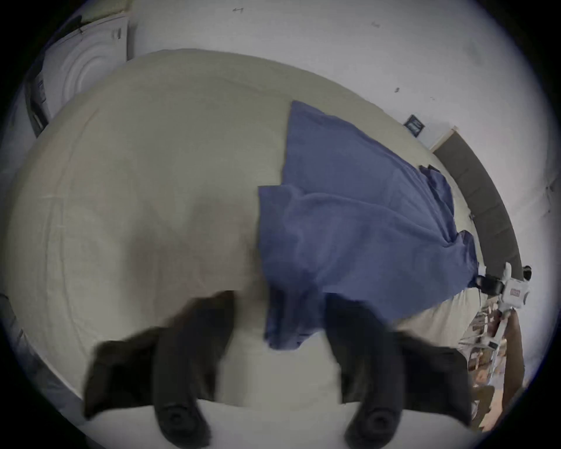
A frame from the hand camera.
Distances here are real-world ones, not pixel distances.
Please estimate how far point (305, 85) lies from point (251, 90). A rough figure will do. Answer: 24 cm.
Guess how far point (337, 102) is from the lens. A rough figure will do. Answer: 38 cm.
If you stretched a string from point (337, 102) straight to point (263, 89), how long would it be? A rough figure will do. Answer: 25 cm.
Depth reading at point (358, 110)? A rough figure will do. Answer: 43 cm.
